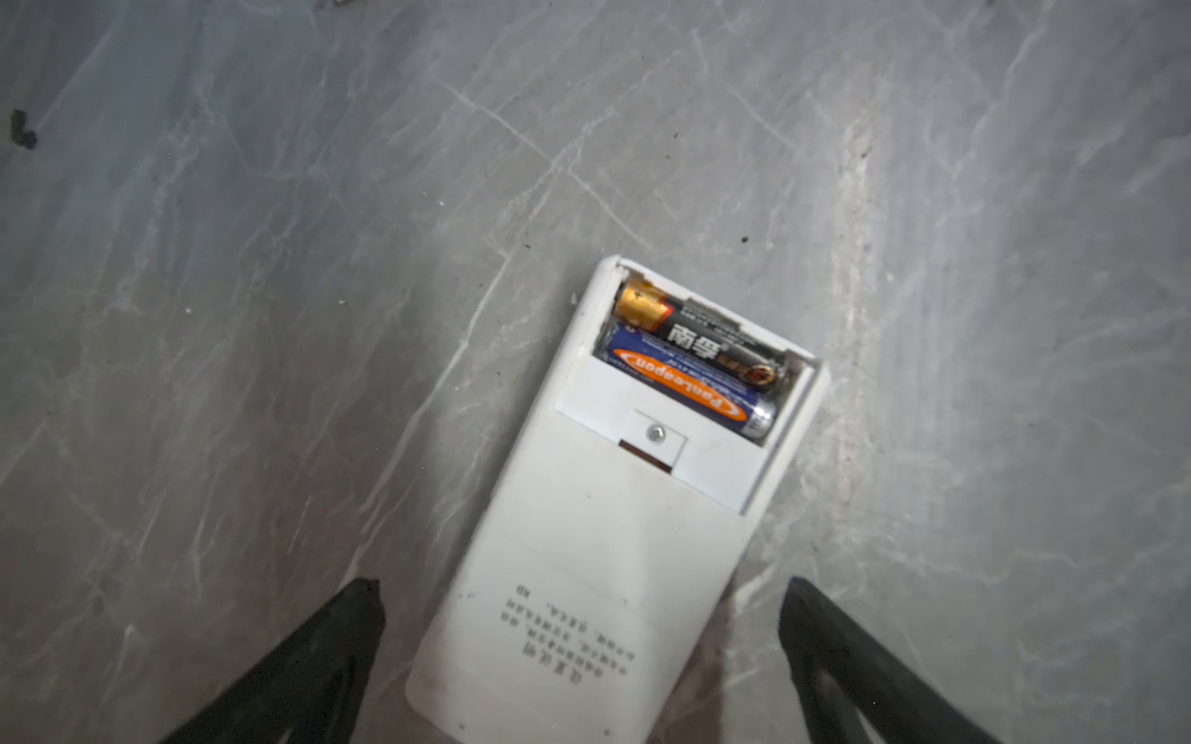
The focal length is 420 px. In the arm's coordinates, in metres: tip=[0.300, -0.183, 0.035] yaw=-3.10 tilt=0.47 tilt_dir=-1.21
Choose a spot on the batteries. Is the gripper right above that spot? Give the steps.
Batteries: at (695, 368)
Going straight down, the gripper lands at: (581, 588)
Offset right in the image ≈ 0.027 m
Offset up in the image ≈ 0.050 m
Image right, in the arm's axes = (cos(yaw), sin(yaw)) = (cos(-3.10), sin(-3.10)) = (-0.999, -0.042)
Image up, in the arm's axes = (-sin(yaw), cos(yaw)) = (0.042, -0.999)
Move = offset right × image right + offset up × image up = 0.027 × (-0.999, -0.042) + 0.050 × (0.042, -0.999) = (-0.025, -0.051) m
New position = tip + move = (0.300, -0.183) + (-0.025, -0.051) = (0.275, -0.234) m
Distance to move = √((-0.025)² + (-0.051)²) = 0.057 m
Lined up (within 0.02 m)? 0.057 ≥ 0.02, so no
